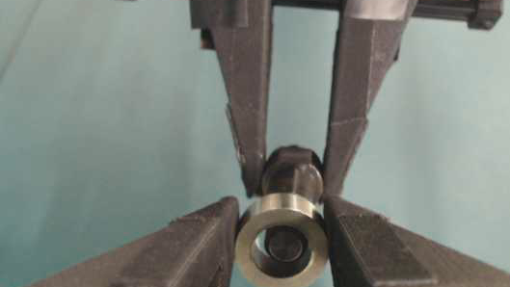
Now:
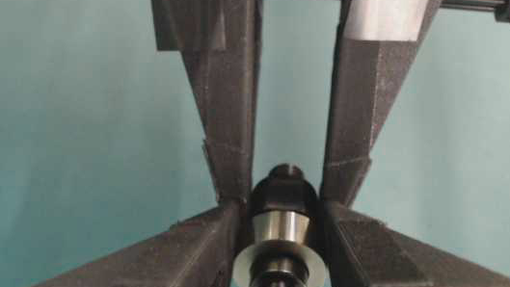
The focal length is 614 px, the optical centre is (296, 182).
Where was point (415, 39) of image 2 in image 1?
[402, 18]
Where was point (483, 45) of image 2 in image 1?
[463, 78]
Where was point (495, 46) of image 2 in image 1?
[473, 79]
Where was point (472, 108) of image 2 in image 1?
[454, 130]
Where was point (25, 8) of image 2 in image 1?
[50, 39]
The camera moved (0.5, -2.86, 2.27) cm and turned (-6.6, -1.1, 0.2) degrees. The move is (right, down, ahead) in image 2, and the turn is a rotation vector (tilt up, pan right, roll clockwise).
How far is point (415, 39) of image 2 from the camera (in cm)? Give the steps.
Same point in image 1: (402, 18)
Lens distortion: small
With the camera's turn undone = (402, 18) rotated by (6.6, 1.1, -0.2) degrees = (418, -62)
Disparity in y = -62 − 39 = -101 px
Pixels from centre = -62 − 182 = -244 px
Depth = (focal length × move down − pixels from centre × move ahead) / disparity = (614 × (-2.86) − (-244) × 2.27) / (-101) = (-1756.04 − (-553.88)) / (-101) = -1202.16 / (-101) = 11.9 cm
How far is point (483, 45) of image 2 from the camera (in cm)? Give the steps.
Same point in image 1: (463, 78)
Lens distortion: small
With the camera's turn undone = (463, 78) rotated by (6.6, 1.1, -0.2) degrees = (480, 2)
Disparity in y = 2 − 45 = -43 px
Pixels from centre = 2 − 182 = -180 px
Depth = (focal length × move down − pixels from centre × move ahead) / disparity = (614 × (-2.86) − (-180) × 2.27) / (-43) = (-1756.04 − (-408.6)) / (-43) = -1347.44 / (-43) = 31.3 cm
